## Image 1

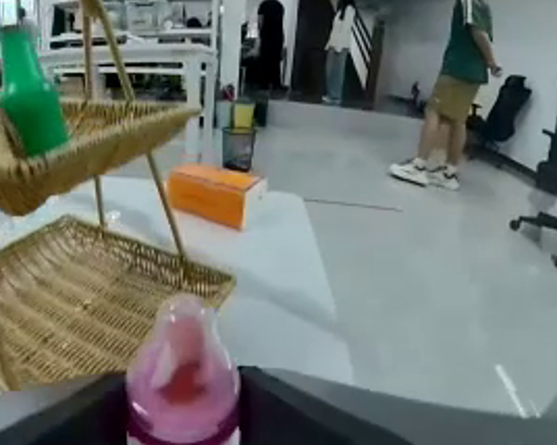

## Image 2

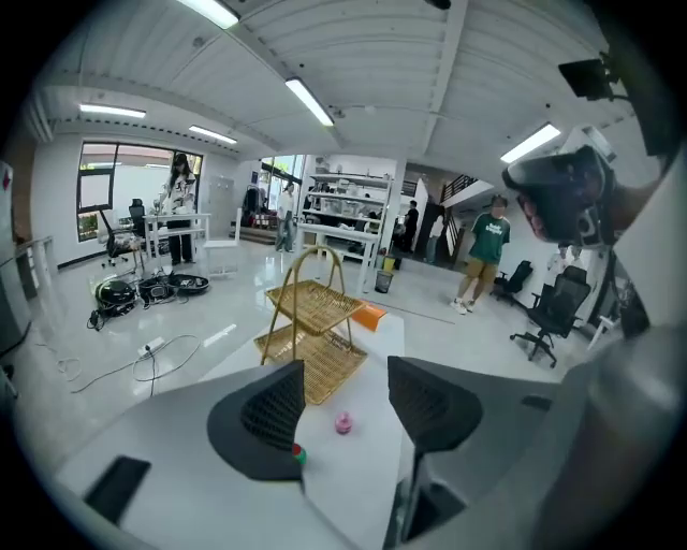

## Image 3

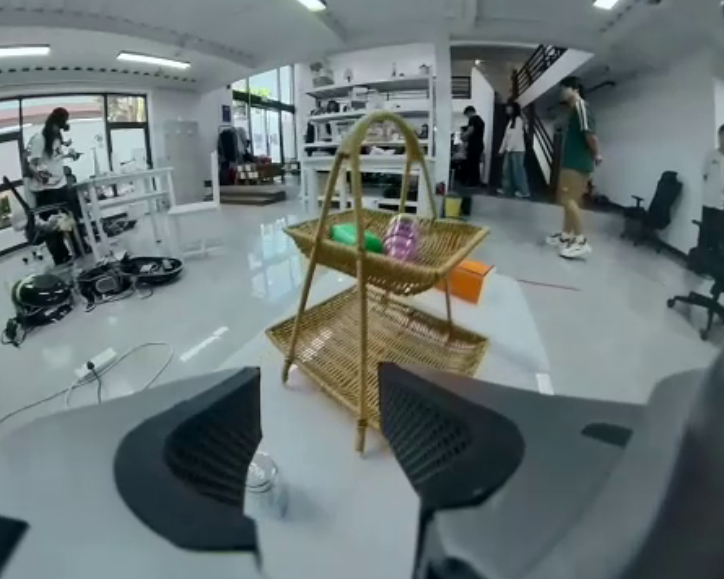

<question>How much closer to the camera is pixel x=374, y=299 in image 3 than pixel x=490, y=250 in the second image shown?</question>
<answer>130.5 centimetres</answer>
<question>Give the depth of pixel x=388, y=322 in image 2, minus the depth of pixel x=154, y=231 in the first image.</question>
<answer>24.2 centimetres</answer>
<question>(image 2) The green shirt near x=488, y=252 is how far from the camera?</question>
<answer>177.7 centimetres</answer>
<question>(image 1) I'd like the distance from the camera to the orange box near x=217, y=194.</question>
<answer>49.0 centimetres</answer>
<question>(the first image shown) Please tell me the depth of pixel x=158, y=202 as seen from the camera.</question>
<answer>54.2 centimetres</answer>
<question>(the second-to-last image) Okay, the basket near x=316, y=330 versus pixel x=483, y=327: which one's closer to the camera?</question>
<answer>the basket near x=316, y=330</answer>
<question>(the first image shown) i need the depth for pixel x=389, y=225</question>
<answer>168.6 centimetres</answer>
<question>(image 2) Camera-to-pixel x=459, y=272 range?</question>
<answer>353.2 centimetres</answer>
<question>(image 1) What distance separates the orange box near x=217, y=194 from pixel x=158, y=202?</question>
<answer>13.1 centimetres</answer>
